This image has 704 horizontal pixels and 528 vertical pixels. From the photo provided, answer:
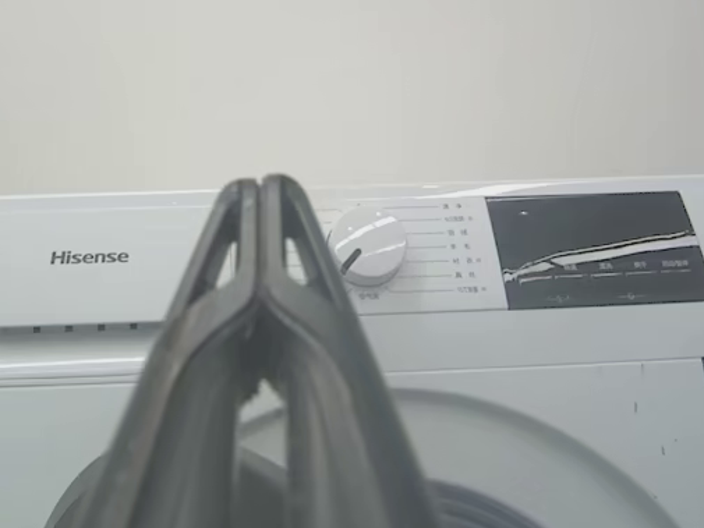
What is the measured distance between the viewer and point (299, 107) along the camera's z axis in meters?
1.074

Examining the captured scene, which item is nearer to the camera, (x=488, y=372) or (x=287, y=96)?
(x=488, y=372)

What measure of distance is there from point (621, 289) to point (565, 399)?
0.300ft

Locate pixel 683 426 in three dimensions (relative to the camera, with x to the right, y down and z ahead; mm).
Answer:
(229, 111, 523)

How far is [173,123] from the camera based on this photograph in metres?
1.035

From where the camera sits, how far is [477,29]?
1.137 m

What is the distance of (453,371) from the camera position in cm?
50.4

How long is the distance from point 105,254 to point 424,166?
2.289 feet

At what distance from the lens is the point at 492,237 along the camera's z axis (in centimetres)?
52.8

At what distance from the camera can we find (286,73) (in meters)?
1.074

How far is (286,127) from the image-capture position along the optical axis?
106.8 centimetres

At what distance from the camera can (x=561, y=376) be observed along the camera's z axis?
0.515m

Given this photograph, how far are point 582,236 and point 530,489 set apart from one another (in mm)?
185

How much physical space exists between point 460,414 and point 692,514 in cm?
16.8

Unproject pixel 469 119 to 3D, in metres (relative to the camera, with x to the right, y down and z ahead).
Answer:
(0.188, -0.237, 1.123)

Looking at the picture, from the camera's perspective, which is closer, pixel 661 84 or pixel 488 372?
pixel 488 372

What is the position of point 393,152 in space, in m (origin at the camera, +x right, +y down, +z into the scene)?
(0.064, -0.178, 1.097)

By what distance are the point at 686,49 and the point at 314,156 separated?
68.1 cm

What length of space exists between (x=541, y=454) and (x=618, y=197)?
200 millimetres

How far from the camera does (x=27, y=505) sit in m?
0.448
